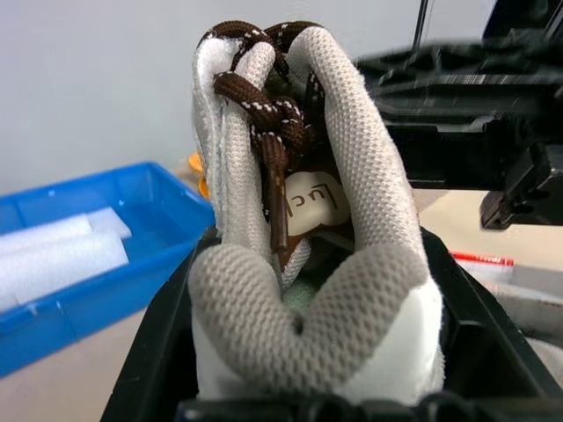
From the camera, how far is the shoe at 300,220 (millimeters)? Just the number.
72
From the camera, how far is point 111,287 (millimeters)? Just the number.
285
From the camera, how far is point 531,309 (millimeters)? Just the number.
238
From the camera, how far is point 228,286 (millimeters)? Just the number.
56
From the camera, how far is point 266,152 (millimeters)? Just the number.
69
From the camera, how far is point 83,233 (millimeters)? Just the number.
388
